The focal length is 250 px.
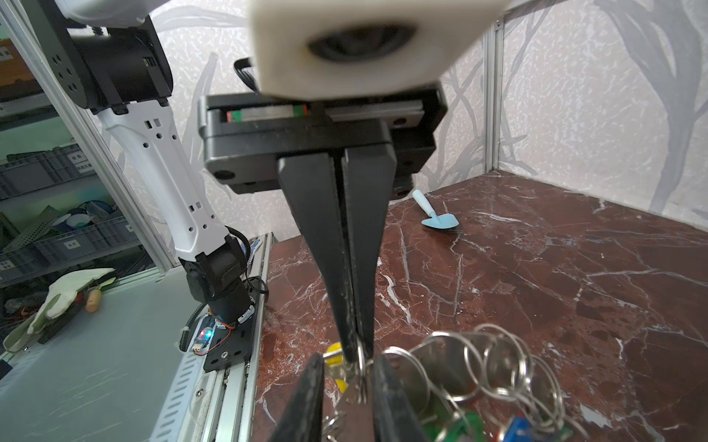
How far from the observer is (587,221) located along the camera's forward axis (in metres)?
0.46

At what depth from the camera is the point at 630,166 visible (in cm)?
48.4

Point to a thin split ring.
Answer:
(360, 367)

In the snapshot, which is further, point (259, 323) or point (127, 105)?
point (259, 323)

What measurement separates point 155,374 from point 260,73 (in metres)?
0.51

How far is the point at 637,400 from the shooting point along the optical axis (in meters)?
0.23

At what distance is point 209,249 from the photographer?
363 millimetres

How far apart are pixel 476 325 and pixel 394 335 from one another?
4.37 inches

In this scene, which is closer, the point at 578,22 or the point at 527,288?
the point at 527,288

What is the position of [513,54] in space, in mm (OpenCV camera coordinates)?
(440, -412, 650)

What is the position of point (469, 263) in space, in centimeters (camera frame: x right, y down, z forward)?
(22.2, 6.7, 44.2)

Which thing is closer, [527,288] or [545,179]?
[527,288]

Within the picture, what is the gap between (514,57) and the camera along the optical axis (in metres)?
0.65

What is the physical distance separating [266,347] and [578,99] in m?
0.78

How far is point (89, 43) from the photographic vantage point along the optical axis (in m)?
0.23

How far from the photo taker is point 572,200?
532 mm

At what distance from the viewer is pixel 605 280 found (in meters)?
0.35

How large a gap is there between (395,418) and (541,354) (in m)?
0.33
